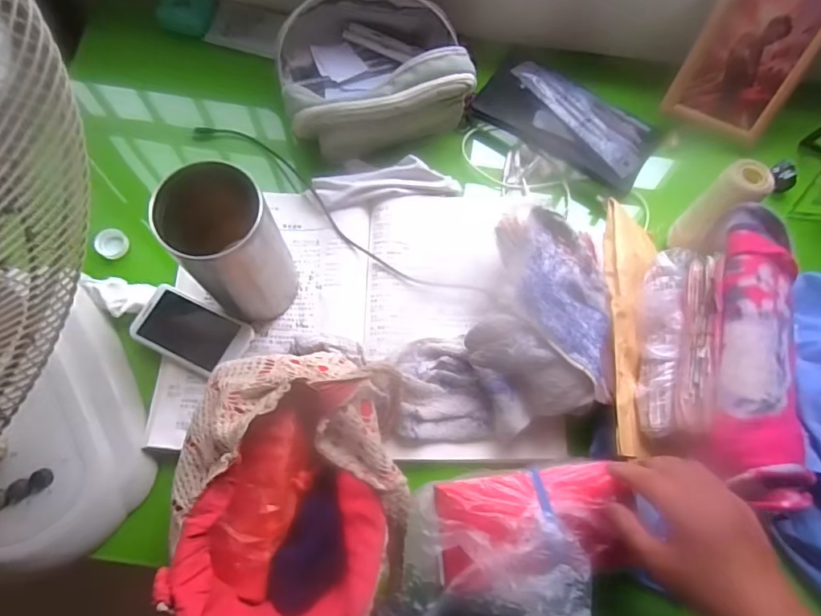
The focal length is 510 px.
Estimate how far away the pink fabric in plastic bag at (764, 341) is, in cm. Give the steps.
Edges: (744, 206), (766, 514)
Real span parallel to the image plane ≈ 27.3 cm
Apparent span = √((766 - 744)² + (514 - 206)²) = 309 px
Depth = focal length × real span / apparent span = 510 × 27.3 / 309 = 45.1 cm
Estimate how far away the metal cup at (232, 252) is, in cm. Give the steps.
Edges: (167, 176), (287, 311)
Real span parallel to the image plane ≈ 16.6 cm
Apparent span = √((287 - 167)² + (311 - 176)²) = 181 px
Depth = focal length × real span / apparent span = 510 × 16.6 / 181 = 46.8 cm
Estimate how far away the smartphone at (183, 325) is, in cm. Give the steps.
Edges: (143, 307), (239, 357)
Real span parallel to the image plane ≈ 11.0 cm
Apparent span = √((239 - 143)² + (357 - 307)²) = 108 px
Depth = focal length × real span / apparent span = 510 × 11.0 / 108 = 51.9 cm
